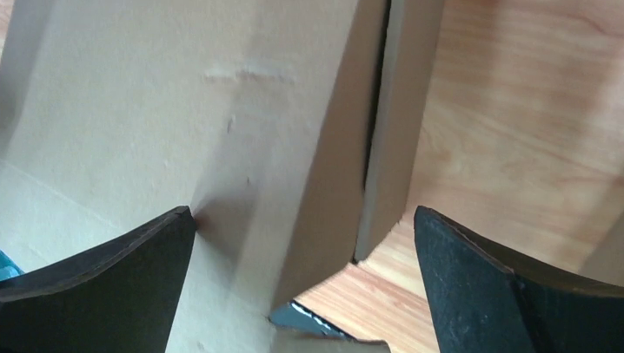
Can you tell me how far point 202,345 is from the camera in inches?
5.65

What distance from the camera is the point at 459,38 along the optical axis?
0.191 metres

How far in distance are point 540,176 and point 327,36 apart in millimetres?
140

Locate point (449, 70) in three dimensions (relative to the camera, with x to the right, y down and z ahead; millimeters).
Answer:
(73, -57, 199)

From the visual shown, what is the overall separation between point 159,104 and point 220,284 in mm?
82

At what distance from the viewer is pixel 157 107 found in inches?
6.38

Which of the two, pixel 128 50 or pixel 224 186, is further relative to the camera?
pixel 128 50

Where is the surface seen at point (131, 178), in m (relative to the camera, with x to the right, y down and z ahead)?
(-0.083, 0.001, 0.169)

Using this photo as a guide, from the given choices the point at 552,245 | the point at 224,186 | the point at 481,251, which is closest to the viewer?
the point at 481,251

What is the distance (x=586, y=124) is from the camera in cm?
17.5

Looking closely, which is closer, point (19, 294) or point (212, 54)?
point (19, 294)

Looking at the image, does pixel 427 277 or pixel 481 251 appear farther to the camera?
pixel 427 277

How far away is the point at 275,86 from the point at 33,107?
177 millimetres

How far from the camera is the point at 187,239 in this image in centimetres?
14.0

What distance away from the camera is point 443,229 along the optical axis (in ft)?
0.384

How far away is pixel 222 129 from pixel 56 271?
7.7 centimetres

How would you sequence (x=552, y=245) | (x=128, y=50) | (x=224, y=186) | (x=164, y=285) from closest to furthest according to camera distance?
(x=164, y=285), (x=224, y=186), (x=128, y=50), (x=552, y=245)

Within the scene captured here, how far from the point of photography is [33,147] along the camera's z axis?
0.216m

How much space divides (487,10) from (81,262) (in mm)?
197

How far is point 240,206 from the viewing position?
13.7cm

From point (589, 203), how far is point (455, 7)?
11.7cm

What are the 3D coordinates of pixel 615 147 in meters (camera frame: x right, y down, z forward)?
(0.139, -0.013, 0.172)

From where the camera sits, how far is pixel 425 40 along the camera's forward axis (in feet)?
0.570
